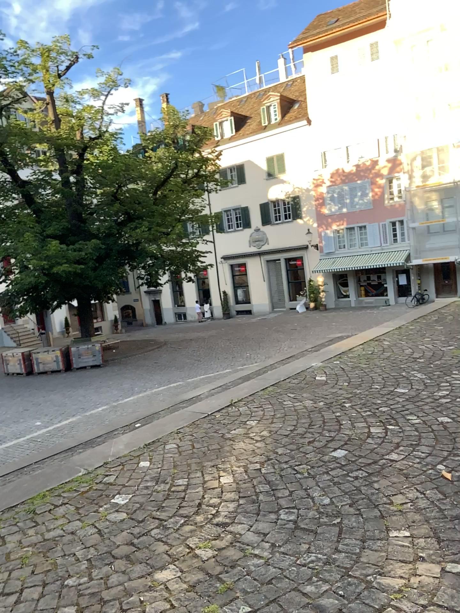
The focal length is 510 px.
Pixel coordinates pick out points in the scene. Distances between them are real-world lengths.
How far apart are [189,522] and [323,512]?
2.27ft

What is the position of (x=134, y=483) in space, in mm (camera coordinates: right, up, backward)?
(-590, -1146, -3193)

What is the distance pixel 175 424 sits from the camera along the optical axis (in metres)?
4.26

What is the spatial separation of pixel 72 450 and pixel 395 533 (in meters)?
2.32

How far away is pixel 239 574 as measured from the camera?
2197mm

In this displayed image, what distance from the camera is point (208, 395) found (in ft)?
16.3

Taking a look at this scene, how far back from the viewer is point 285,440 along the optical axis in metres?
3.69

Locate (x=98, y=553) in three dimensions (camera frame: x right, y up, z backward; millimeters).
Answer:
(-625, -1212, -2451)

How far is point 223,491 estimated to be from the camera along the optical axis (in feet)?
9.75

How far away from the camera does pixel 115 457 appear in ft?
12.0

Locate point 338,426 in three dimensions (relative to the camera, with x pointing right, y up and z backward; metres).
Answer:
(0.82, -0.95, -3.85)

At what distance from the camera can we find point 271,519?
102 inches

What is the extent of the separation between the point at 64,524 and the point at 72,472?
2.27 ft

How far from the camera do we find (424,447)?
3.28 metres

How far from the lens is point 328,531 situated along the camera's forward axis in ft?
8.00
